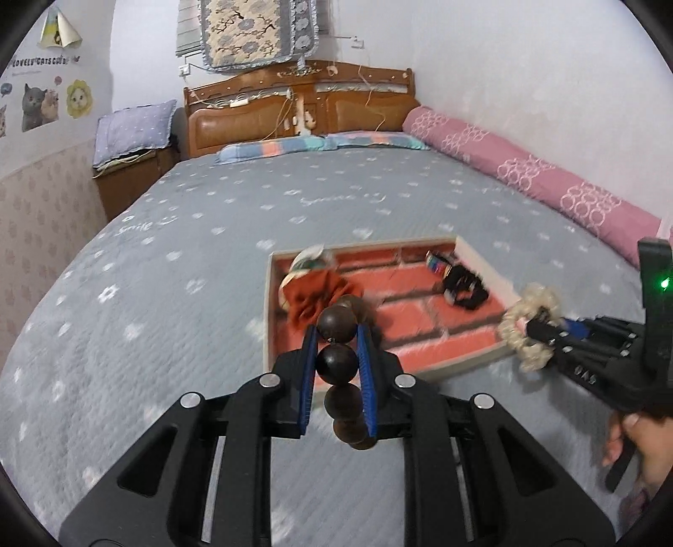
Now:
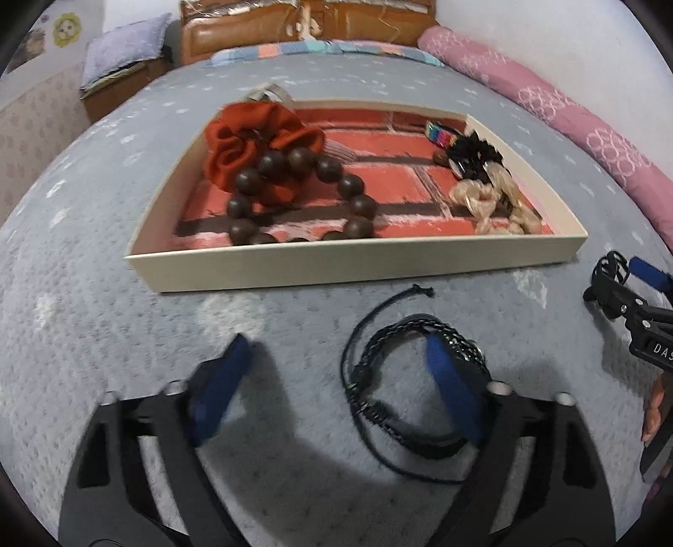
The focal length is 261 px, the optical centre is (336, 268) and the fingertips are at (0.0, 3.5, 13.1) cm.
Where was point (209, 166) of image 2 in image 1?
[292, 320]
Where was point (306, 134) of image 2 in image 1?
[348, 288]
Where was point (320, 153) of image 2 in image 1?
[361, 306]
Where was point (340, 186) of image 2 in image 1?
[380, 333]
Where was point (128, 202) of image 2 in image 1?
[216, 335]
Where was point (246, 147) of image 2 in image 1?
[316, 307]
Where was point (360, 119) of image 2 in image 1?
[377, 257]
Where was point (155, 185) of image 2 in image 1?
[237, 324]
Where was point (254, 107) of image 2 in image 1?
[316, 276]
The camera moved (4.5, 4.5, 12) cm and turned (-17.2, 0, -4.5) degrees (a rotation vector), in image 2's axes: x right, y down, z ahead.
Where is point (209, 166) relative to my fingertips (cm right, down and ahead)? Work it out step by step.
In image 1: (292, 320)
Lens distortion: too large to triangulate
Estimated depth ≈ 16.3 cm
Right of the camera ≈ -9.2 cm
Down from the camera ≈ -7.4 cm
Offset = (right, down, depth) - fingertips = (-9.2, -7.4, 16.3) - (0.0, 3.5, 13.1) = (-9.2, -10.9, 3.2) cm
If I closed now, would that point be between the fingertips? no
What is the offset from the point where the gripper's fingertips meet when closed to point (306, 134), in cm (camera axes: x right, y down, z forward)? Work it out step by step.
In image 1: (348, 288)
Lens distortion: too large to triangulate
Estimated depth ≈ 16.7 cm
Right of the camera ≈ -2.1 cm
Down from the camera ≈ -9.5 cm
Offset = (right, down, depth) - fingertips = (-2.1, -9.5, 16.7) - (0.0, 3.5, 13.1) = (-2.1, -13.0, 3.6) cm
If I closed now, would that point be between the fingertips? no
